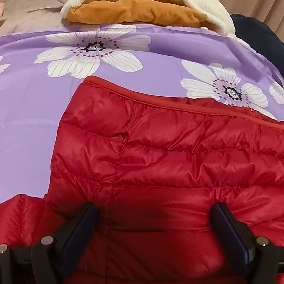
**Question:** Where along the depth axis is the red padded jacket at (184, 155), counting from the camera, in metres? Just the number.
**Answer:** 0.135

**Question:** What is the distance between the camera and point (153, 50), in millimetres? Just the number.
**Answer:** 347

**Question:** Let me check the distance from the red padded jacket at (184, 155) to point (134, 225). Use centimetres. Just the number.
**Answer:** 6.6

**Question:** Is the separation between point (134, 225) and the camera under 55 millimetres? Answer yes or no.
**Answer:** no

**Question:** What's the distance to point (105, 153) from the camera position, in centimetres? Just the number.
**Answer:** 13.0

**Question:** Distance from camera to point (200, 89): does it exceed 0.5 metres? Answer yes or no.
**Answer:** no

